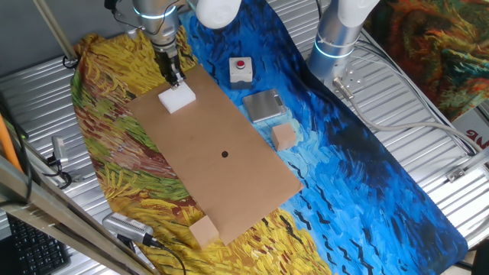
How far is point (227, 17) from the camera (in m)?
0.778
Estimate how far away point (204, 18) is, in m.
0.759
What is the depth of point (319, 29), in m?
1.054
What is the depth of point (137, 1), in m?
0.796
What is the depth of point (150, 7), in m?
0.801
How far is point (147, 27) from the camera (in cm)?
86.1
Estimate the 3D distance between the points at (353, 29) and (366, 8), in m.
0.074
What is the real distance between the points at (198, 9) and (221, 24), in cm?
6.2
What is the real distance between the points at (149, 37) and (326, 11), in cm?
49.7
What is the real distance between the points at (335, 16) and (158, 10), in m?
0.474
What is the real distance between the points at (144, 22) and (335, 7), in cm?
49.9
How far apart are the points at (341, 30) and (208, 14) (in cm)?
42.6
